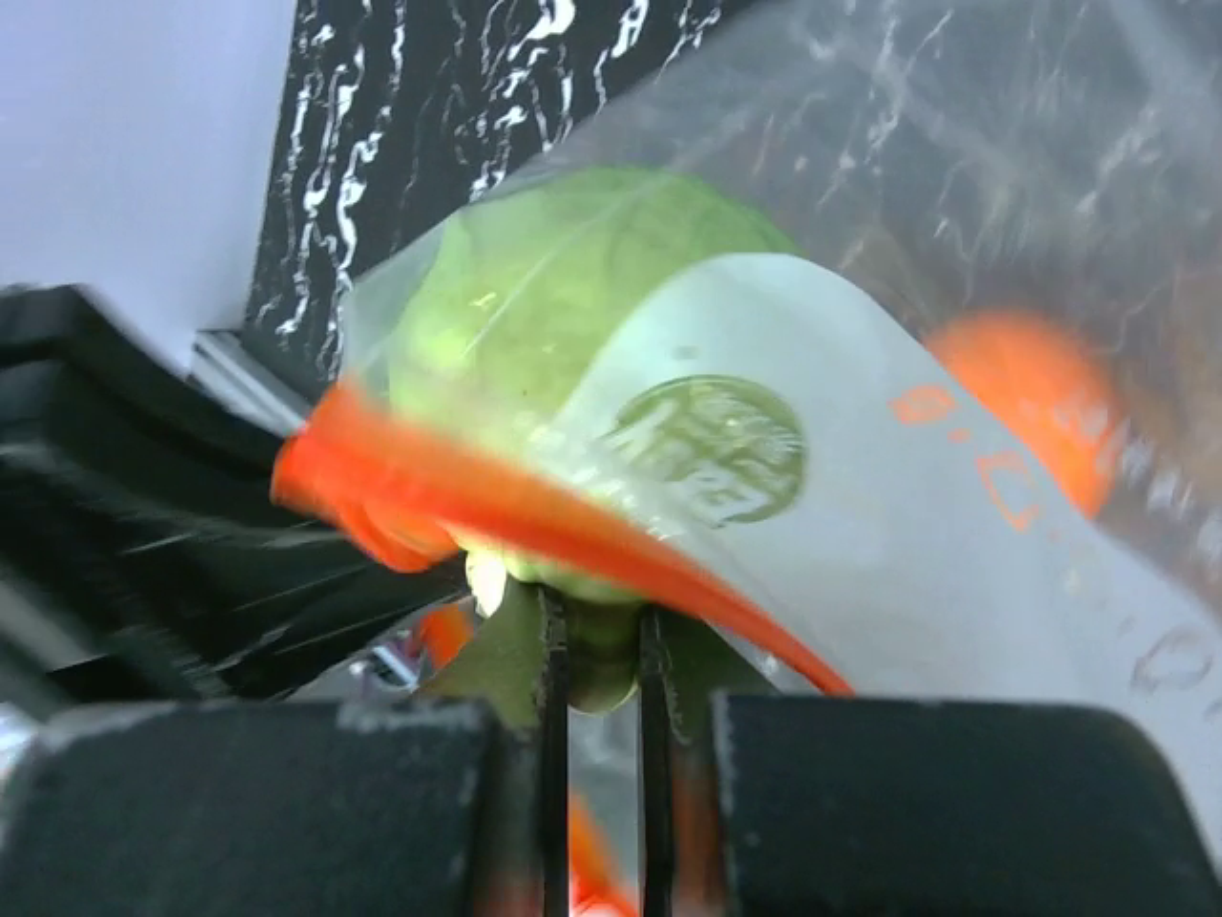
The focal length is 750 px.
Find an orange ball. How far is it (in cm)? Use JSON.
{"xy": [1024, 367], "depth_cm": 30.2}
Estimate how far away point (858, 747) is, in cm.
3.3
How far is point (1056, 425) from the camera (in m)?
0.30
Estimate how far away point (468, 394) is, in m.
0.11
